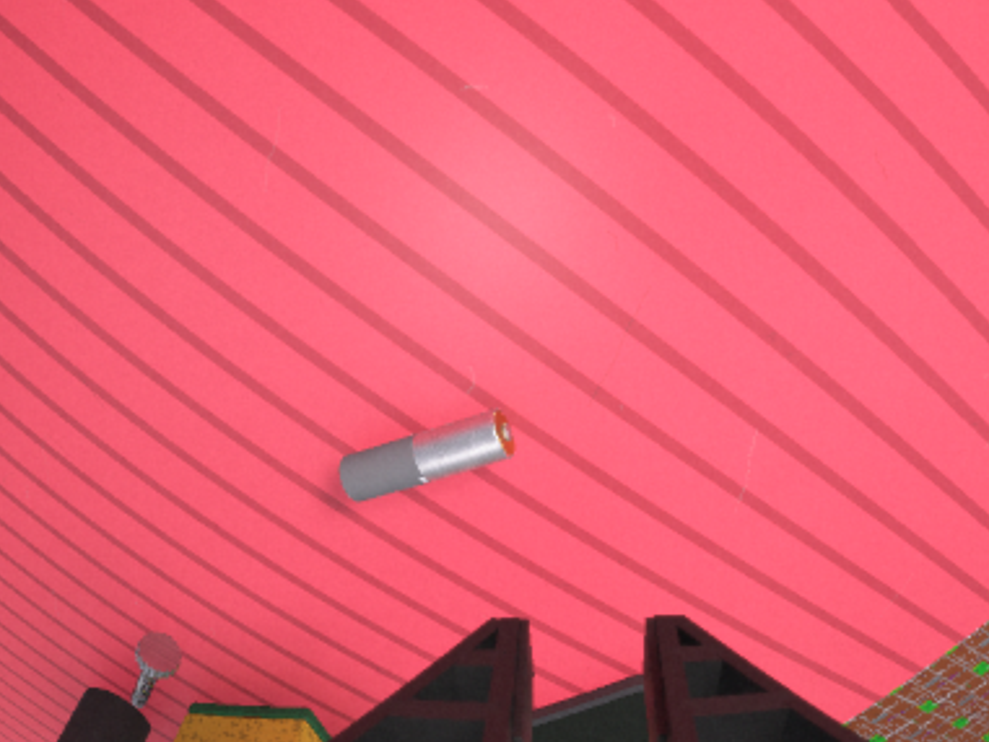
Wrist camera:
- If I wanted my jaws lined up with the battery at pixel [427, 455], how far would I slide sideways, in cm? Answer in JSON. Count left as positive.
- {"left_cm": 4.2}
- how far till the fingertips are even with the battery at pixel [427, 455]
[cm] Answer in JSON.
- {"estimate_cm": 8.9}
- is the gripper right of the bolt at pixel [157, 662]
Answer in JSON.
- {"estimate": true}
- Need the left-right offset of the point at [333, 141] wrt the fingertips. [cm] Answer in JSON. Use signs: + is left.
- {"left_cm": 6.1}
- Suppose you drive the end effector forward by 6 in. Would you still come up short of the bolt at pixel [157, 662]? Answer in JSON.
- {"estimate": false}
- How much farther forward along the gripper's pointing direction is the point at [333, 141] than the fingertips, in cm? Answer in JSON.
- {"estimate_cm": 10.2}
